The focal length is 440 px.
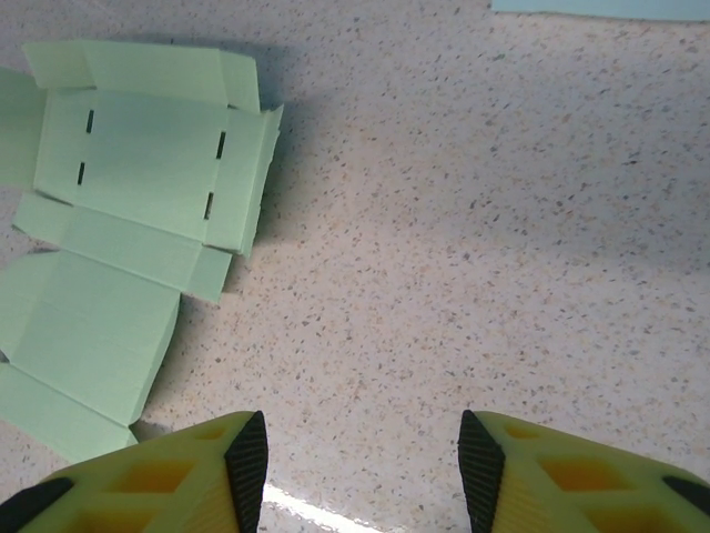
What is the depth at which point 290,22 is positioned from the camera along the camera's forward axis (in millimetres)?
331

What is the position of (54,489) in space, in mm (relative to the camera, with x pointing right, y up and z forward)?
(-42, -31, 60)

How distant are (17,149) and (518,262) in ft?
1.513

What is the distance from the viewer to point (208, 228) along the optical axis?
324mm

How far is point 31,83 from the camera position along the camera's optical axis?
1.351ft

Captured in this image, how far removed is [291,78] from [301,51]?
0.072ft

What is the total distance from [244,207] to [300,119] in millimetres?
75

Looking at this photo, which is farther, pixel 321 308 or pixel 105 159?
pixel 105 159

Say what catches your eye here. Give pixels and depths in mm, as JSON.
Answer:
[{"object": "paper box", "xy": [144, 156], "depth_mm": 358}]

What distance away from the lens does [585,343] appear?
229 millimetres

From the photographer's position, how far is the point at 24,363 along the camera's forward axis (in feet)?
1.193

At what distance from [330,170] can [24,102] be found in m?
0.332

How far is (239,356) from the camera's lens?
0.297 meters

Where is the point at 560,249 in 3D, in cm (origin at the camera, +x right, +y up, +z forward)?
(11.4, 1.2, 24.1)

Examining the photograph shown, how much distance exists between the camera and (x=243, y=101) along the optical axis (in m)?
0.323

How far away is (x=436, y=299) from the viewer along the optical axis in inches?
10.20

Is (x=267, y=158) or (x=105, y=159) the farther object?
(x=105, y=159)

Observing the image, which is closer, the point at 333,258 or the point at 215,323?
the point at 333,258
